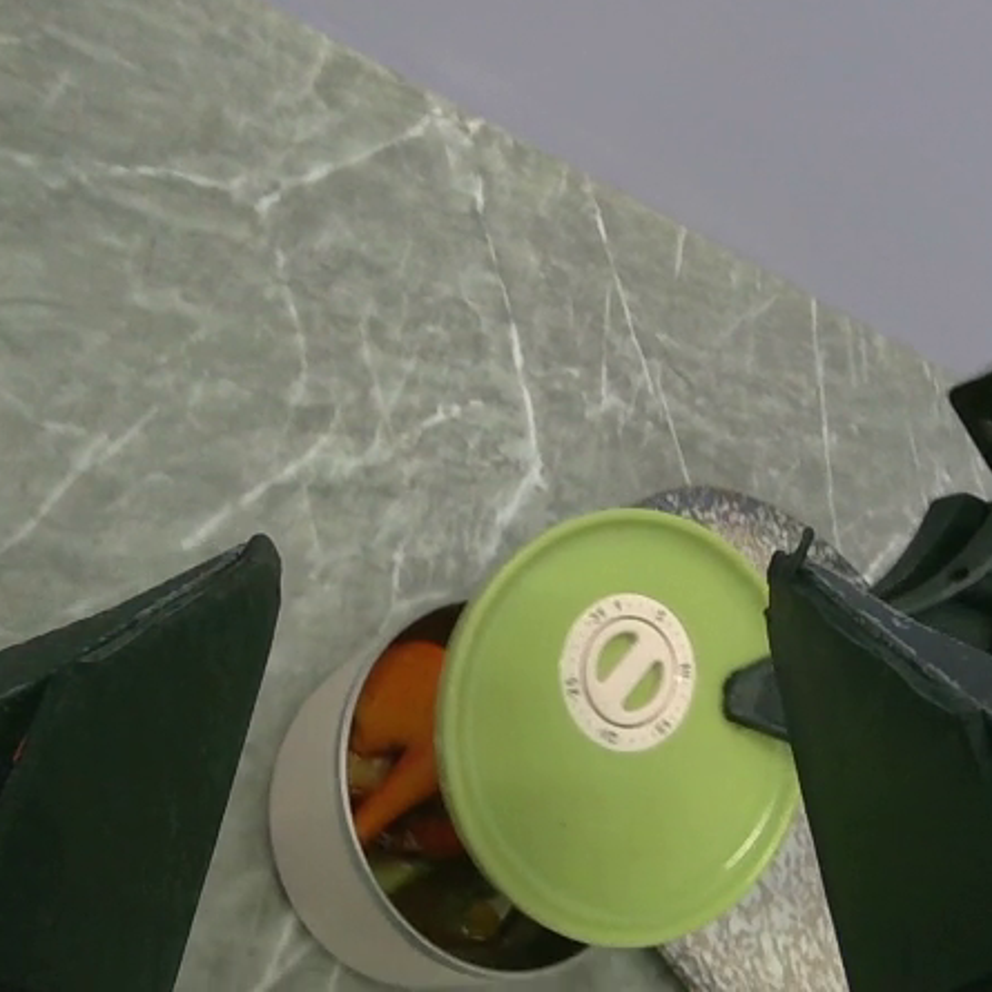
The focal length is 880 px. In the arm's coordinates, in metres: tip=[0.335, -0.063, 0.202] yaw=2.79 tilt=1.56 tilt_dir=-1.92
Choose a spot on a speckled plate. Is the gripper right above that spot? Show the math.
Speckled plate: pixel (772, 941)
Going straight down, the gripper lands at: (183, 825)
Offset right in the image ≈ 0.251 m
Offset up in the image ≈ -0.004 m
Image right, in the arm's axes = (cos(yaw), sin(yaw)) = (cos(2.79), sin(2.79)) = (-0.939, 0.344)
Image up, in the arm's axes = (-sin(yaw), cos(yaw)) = (-0.344, -0.939)
Move = offset right * image right + offset up * image up = 0.251 * (-0.939, 0.344) + (-0.004) * (-0.344, -0.939) = (-0.234, 0.090) m
New position = tip + move = (0.335, -0.063) + (-0.234, 0.090) = (0.101, 0.027) m
Length of the move = sqrt((-0.234)^2 + 0.090^2) = 0.251 m
Lined up (within 0.02 m)? 0.251 >= 0.02, so no
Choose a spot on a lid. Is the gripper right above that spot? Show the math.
Lid: pixel (605, 792)
Going straight down, the gripper lands at: (183, 825)
Offset right in the image ≈ 0.079 m
Offset up in the image ≈ -0.002 m
Image right, in the arm's axes = (cos(yaw), sin(yaw)) = (cos(2.79), sin(2.79)) = (-0.939, 0.344)
Image up, in the arm's axes = (-sin(yaw), cos(yaw)) = (-0.344, -0.939)
Move = offset right * image right + offset up * image up = 0.079 * (-0.939, 0.344) + (-0.002) * (-0.344, -0.939) = (-0.073, 0.029) m
New position = tip + move = (0.335, -0.063) + (-0.073, 0.029) = (0.262, -0.034) m
Length of the move = sqrt((-0.073)^2 + 0.029^2) = 0.079 m
Lined up (within 0.02 m)? 0.079 >= 0.02, so no
